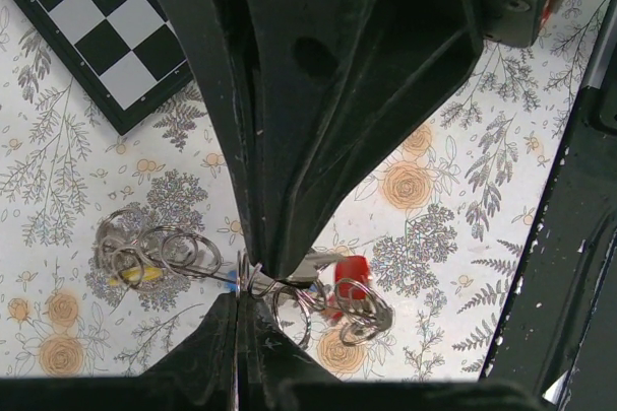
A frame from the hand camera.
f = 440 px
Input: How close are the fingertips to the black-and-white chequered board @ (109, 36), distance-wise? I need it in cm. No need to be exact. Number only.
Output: 31
